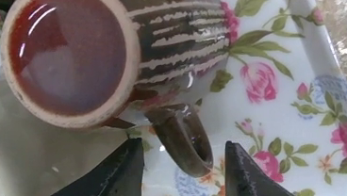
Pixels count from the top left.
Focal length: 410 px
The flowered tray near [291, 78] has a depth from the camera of 0.180 meters.
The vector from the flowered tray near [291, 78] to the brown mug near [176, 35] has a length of 0.083 meters.
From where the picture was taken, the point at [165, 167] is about 0.204 meters away.
